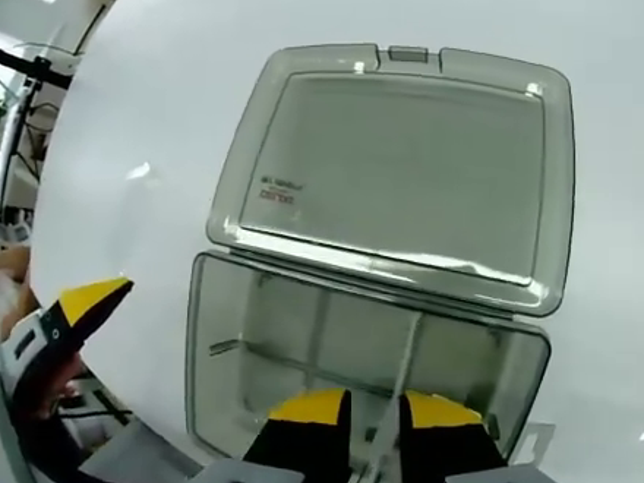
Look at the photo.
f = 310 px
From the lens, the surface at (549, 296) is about 90 millimetres away.
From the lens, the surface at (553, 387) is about 113 millimetres away.
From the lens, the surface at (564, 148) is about 96 millimetres away.
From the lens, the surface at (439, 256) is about 118 millimetres away.
